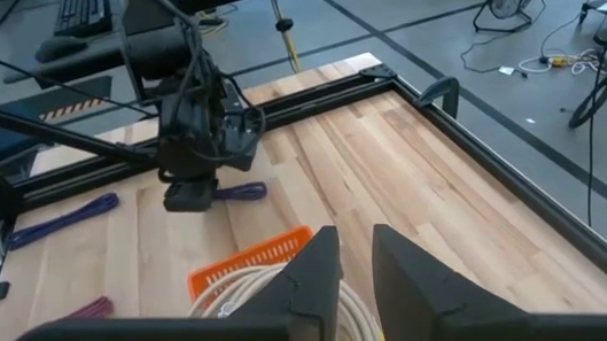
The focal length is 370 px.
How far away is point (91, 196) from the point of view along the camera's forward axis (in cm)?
65.4

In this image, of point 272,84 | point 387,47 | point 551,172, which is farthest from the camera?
point 387,47

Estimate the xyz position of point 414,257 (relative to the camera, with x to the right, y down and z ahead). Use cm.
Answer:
(2.5, 1.9, 8.1)

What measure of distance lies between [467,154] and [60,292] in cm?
63.1

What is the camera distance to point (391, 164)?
60.2 cm

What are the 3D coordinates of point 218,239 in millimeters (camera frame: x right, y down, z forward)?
(-121, 99, 540)

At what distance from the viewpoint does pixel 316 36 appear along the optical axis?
3.21 m

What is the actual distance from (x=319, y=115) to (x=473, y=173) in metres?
0.31

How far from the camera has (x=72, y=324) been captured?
0.115 feet

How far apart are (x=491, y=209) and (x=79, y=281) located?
1.898 feet

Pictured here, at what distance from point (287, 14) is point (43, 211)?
3.47m

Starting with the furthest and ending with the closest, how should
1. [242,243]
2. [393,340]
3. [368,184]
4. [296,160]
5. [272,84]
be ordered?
[272,84], [296,160], [368,184], [242,243], [393,340]

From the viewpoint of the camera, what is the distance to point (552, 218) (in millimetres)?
467

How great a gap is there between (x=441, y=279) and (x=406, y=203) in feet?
1.59

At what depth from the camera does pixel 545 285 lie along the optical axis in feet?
1.35

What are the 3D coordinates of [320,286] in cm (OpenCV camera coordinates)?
(0.3, 2.1, 6.7)

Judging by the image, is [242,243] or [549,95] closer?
[242,243]

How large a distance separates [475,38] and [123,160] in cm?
282.2

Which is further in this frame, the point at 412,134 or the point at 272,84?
the point at 272,84

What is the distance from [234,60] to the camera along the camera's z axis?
3.03m

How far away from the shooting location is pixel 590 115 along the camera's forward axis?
5.816 ft

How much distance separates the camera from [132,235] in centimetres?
57.0

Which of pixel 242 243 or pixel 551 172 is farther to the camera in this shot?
pixel 551 172
